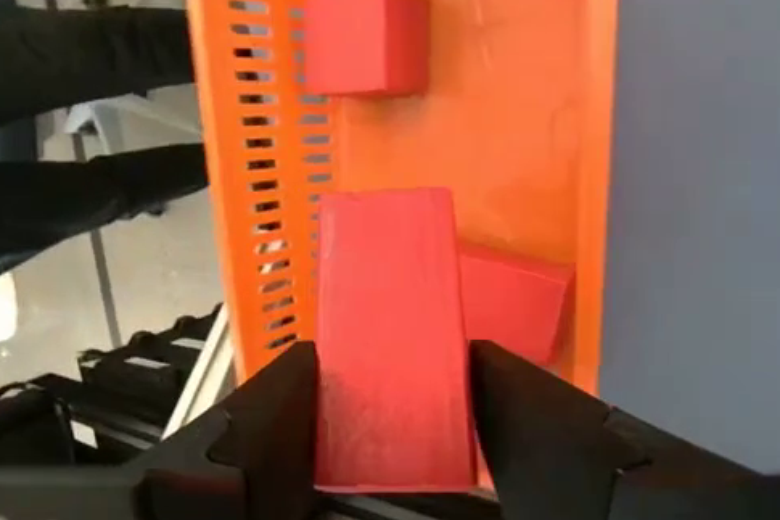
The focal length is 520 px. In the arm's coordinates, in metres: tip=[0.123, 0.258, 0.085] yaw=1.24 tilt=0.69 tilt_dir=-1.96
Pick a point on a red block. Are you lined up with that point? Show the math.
Red block: pixel (394, 404)
Spot straight below the gripper: (391, 361)
Error right in the image ≈ 0.011 m
Error up in the image ≈ 0.002 m
Image right, in the arm's axes = (cos(yaw), sin(yaw)) = (cos(1.24), sin(1.24)) = (0.325, 0.946)
Image up, in the arm's axes = (-sin(yaw), cos(yaw)) = (-0.946, 0.325)
Move = error right × image right + error up × image up = 0.011 × (0.325, 0.946) + 0.002 × (-0.946, 0.325) = (0.002, 0.011) m
New position = tip + move = (0.123, 0.258) + (0.002, 0.011) = (0.125, 0.269) m
Length of the move = √(0.002² + 0.011²) = 0.011 m
Lined up (within 0.02 m)? 0.011 < 0.02, so yes
